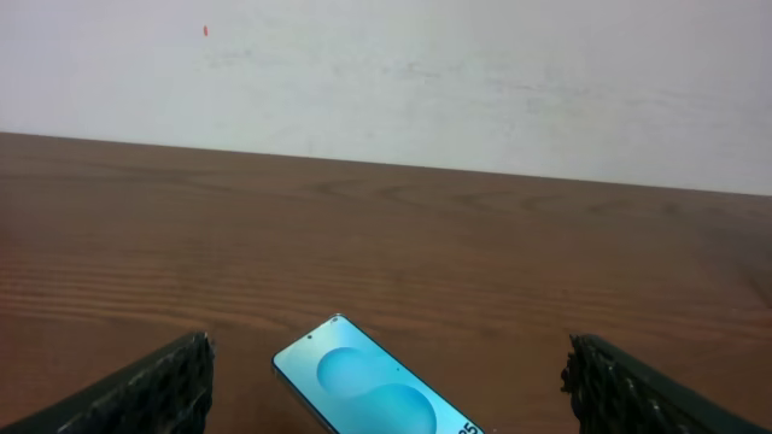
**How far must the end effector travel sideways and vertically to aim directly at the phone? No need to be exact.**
Move 1 cm left and 15 cm down to align with the phone.

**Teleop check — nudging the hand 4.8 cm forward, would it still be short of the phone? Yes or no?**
yes

